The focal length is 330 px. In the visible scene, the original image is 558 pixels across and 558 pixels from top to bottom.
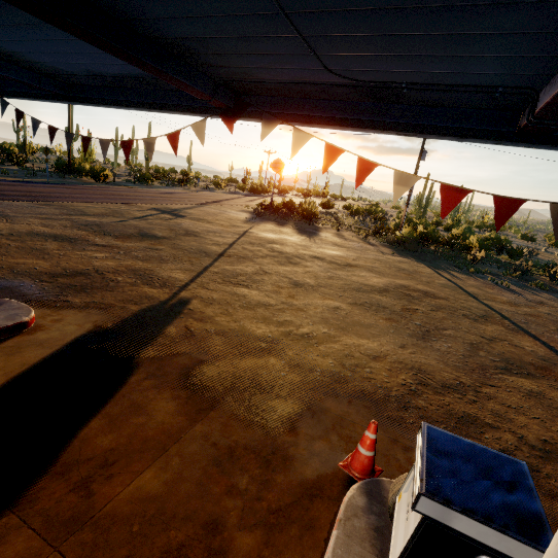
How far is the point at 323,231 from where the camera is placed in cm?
2595

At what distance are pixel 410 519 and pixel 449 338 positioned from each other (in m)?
7.97

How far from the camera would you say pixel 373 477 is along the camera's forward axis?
4.01 metres

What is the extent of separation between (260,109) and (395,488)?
4.64m

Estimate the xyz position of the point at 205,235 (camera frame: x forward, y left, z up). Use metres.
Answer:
(16.02, 3.60, 2.13)

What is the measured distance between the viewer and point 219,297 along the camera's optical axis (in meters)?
8.98

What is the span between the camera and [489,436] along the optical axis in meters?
5.21

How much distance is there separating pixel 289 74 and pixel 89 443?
4664mm

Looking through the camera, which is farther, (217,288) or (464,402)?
(217,288)

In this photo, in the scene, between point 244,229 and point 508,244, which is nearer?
point 244,229

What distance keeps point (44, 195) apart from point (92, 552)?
19.9m

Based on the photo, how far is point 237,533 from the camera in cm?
309

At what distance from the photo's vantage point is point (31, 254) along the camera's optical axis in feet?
30.7

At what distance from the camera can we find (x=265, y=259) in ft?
44.9

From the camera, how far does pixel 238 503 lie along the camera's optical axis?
3.38m

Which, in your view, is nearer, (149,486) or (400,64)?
(400,64)

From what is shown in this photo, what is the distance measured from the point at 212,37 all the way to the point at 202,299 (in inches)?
255

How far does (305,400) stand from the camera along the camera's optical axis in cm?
526

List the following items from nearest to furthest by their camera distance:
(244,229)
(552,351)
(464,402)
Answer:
(464,402) → (552,351) → (244,229)

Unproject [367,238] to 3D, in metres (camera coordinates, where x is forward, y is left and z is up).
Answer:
(25.79, -6.84, 3.18)

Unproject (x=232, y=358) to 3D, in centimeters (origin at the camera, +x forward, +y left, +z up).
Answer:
(618, 89, -150)

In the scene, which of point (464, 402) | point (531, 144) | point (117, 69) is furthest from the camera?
point (464, 402)

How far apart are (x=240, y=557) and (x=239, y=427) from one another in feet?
5.46
